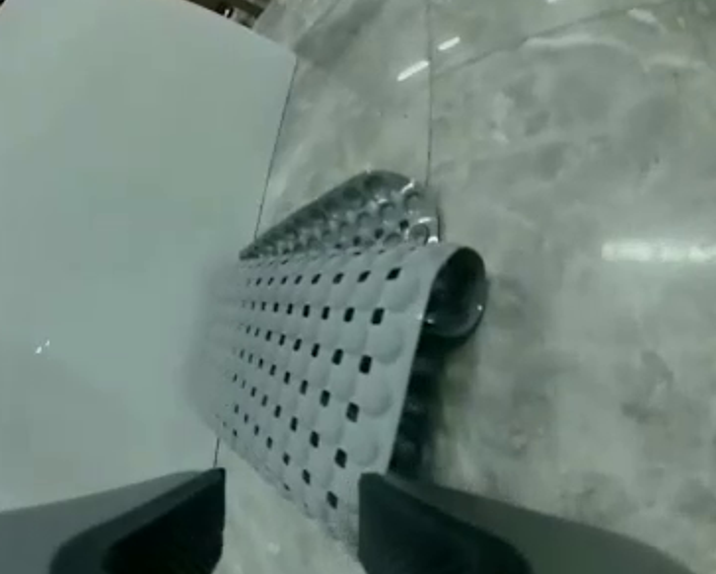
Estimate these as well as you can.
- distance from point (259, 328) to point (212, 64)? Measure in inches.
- It comes to 19.5 in.
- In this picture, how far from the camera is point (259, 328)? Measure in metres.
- The camera is 0.275 m from point (259, 328).
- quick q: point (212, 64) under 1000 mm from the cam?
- yes
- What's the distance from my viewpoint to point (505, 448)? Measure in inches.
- Estimated at 6.3 in.
